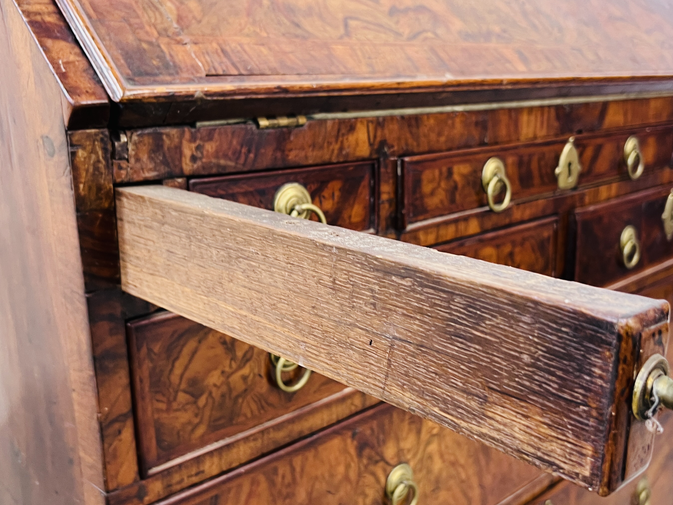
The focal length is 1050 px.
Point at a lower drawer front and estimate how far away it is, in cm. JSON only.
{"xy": [207, 388], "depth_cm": 85.1}
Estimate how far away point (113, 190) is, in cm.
76.4
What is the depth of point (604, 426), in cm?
53.9
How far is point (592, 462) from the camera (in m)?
0.546
